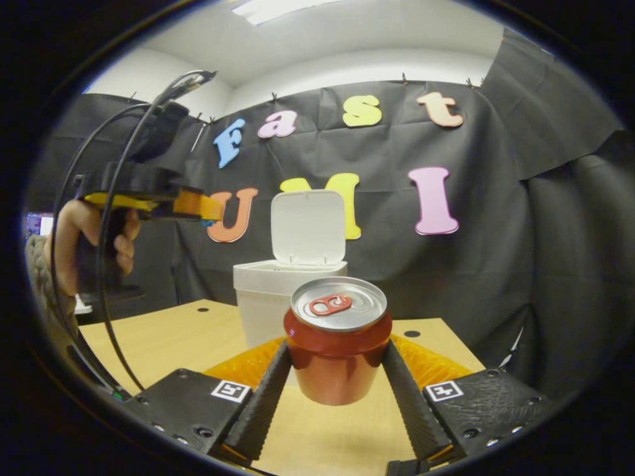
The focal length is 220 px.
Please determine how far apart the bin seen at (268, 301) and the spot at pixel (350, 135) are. about 88.4 cm
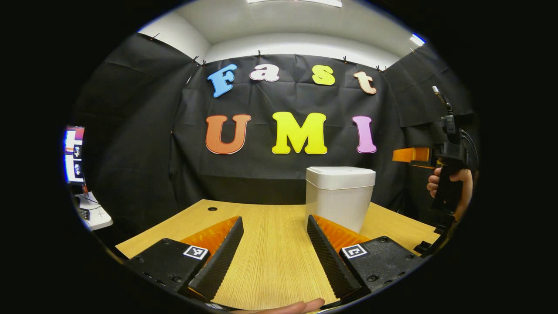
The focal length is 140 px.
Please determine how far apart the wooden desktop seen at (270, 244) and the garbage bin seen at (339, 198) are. about 26.7 cm
